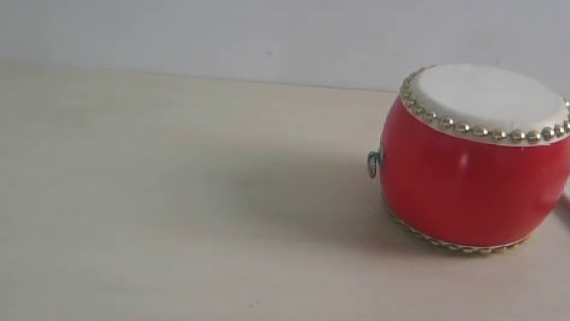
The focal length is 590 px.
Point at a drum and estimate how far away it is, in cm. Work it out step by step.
Position in the image: (471, 160)
Endpoints: (388, 116), (560, 197)
Size in pixels = √((560 − 388)² + (197 − 116)²) = 190 px
True size ≈ 13.2 cm
Distance from the camera = focal length × true size / size in pixels = 590 × 13.2 / 190 = 41.0 cm
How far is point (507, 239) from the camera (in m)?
0.422
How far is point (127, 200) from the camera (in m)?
0.457
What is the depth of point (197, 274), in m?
0.395
